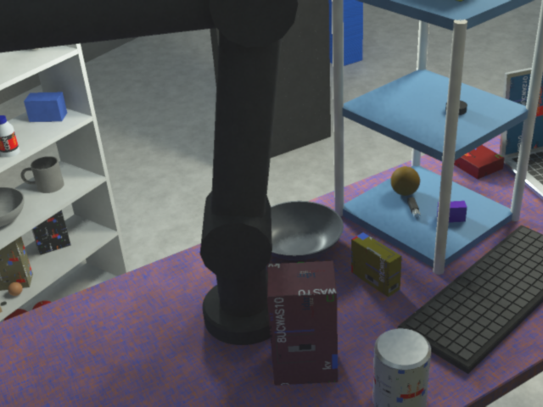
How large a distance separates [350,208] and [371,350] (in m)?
0.36

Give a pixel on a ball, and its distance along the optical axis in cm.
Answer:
[405, 181], 137.8 cm

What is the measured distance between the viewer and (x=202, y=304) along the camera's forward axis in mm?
1168

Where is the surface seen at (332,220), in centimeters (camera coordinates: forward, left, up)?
(134.5, -11.1, -3.0)

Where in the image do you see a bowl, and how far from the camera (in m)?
(304, 230), 1.362 m

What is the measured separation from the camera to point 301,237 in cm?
134.3

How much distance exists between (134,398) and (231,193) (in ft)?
1.07

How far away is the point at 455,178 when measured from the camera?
1485mm

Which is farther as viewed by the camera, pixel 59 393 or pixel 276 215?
pixel 276 215

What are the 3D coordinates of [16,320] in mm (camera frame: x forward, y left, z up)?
(1213, 413, -189)

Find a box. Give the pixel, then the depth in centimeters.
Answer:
[376,264], 119.1 centimeters

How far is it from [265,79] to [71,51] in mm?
1288

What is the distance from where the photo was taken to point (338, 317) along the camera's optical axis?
116.9 cm

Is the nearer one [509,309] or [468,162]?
[509,309]

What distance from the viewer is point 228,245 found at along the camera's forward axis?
3.392 ft

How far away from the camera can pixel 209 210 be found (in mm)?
1068

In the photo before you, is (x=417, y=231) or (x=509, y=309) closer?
(x=509, y=309)

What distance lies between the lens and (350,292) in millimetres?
1218

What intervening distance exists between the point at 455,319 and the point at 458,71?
377 mm

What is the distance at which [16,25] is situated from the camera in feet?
2.85
